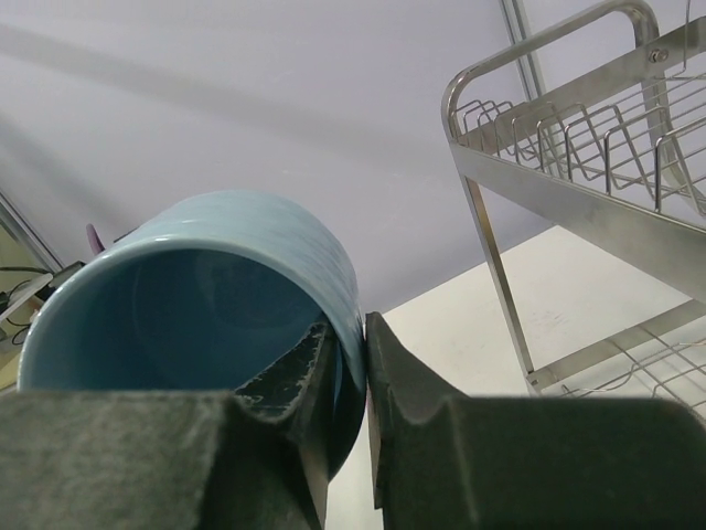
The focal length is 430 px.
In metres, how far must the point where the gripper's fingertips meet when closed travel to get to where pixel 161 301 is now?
0.077

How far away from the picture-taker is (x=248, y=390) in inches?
3.17

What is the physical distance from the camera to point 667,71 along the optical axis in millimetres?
385

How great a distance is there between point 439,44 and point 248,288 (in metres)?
0.802

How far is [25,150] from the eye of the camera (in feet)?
2.509

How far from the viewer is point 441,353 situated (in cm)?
72.0

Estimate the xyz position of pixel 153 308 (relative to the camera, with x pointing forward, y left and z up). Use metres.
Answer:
(0.166, 0.078, -0.016)

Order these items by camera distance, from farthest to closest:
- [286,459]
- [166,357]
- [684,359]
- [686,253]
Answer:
[684,359] > [166,357] > [686,253] > [286,459]

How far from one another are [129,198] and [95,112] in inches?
6.29

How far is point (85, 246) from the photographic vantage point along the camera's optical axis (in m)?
0.840

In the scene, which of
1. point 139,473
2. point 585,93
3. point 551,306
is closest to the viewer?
point 139,473

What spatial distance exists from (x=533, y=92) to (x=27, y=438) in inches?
39.14

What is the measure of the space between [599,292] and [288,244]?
2.288ft

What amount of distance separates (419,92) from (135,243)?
837mm

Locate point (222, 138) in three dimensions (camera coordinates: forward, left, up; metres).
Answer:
(0.813, 0.252, 0.246)

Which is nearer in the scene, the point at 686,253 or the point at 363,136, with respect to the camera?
the point at 686,253

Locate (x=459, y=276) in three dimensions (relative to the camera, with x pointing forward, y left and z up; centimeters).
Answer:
(91.9, -22.4, -1.8)

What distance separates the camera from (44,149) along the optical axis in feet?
2.521

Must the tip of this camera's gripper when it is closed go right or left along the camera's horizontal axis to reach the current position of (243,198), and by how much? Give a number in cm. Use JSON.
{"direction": "left", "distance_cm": 3.9}

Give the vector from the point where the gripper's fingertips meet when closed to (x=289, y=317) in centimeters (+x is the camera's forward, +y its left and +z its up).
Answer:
(3.7, 2.7, -0.4)

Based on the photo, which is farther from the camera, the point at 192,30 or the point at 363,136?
the point at 363,136

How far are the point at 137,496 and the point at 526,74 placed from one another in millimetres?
989

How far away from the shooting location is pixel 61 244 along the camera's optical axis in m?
0.830

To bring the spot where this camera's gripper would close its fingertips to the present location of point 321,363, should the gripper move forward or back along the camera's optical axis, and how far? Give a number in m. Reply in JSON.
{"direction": "back", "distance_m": 0.053}

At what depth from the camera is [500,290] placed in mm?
468

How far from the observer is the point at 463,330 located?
752mm

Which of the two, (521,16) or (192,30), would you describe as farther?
(521,16)
